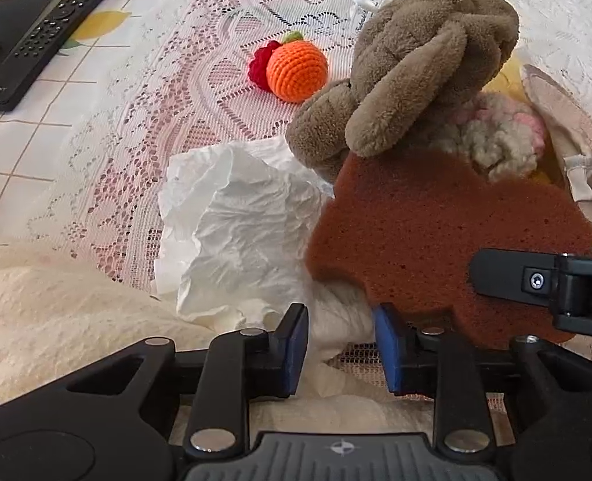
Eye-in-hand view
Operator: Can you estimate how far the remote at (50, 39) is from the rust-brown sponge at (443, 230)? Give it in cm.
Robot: 36
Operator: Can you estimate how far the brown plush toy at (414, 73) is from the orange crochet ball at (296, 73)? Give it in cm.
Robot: 12
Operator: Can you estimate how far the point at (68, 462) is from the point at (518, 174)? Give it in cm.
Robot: 21
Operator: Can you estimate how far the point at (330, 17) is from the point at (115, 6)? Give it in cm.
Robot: 21
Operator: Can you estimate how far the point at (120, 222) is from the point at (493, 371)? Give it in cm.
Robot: 21
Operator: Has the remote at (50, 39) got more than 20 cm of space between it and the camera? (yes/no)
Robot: Yes
